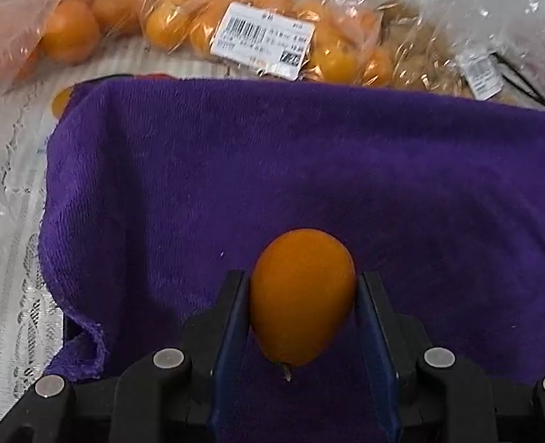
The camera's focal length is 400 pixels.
Q: Depth reading at the point at x=191, y=105, in centimeters? A rough figure will do.
A: 18
Q: Depth reading at the point at x=501, y=414, in centimeters? A rough figure will do.
A: 6
Q: Depth reading at the point at x=146, y=211, in centimeters? A rough figure will do.
A: 17
Q: Depth reading at the point at x=385, y=82, in centimeters? A rough figure will do.
A: 24
Q: Depth reading at the point at x=43, y=189, in centimeters? A rough figure will do.
A: 17
Q: Depth reading at the point at x=27, y=287, in centimeters? A rough figure will do.
A: 15
